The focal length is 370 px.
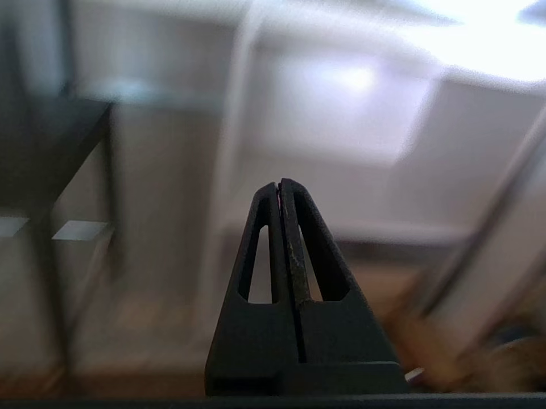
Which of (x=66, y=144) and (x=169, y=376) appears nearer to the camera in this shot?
(x=66, y=144)

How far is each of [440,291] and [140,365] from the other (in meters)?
0.753

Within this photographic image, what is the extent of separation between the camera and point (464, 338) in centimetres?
83.8

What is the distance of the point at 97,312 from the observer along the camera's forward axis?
96.4cm

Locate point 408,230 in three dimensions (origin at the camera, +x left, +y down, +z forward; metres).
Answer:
(-0.275, 0.054, 0.761)

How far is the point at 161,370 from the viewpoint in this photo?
87.9 centimetres

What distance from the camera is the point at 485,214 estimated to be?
0.788 metres

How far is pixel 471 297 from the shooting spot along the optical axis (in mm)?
836

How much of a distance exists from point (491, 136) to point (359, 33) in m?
0.439

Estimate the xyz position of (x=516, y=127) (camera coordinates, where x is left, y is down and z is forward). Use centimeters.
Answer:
(-47.3, -15.0, 73.4)

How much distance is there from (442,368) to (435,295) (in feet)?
0.594

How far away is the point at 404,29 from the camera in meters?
0.518

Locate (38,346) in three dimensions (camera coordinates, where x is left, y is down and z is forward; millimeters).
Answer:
(570, 346, 852)

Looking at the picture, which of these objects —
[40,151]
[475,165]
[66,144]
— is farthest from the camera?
[475,165]

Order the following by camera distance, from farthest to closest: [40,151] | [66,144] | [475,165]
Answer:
1. [475,165]
2. [66,144]
3. [40,151]

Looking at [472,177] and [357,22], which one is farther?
[472,177]

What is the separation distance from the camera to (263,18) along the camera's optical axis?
0.482 meters

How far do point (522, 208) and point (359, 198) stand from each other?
12.13 inches

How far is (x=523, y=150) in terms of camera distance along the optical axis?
717mm

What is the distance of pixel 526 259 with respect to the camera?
712mm

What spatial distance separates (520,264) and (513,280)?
36 millimetres

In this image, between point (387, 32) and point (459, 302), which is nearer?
point (387, 32)

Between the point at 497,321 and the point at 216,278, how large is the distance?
1.886ft
